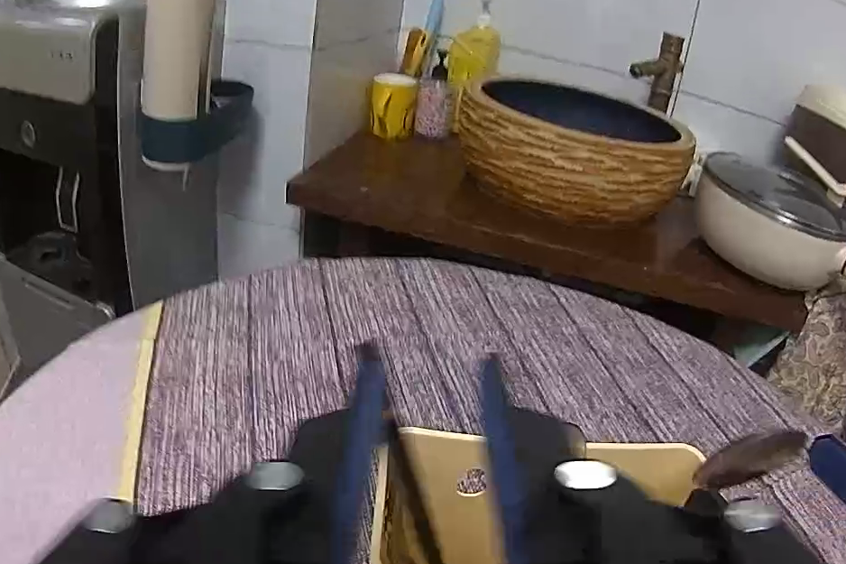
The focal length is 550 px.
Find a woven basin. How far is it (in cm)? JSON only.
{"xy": [572, 148], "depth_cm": 69.7}
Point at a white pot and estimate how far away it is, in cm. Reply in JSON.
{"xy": [779, 219], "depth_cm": 62.9}
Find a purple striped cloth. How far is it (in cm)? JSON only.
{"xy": [267, 346], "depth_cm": 46.0}
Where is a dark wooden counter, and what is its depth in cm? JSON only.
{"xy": [501, 239], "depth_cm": 73.2}
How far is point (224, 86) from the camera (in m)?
0.77
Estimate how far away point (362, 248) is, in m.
0.83
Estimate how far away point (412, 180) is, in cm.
85.6
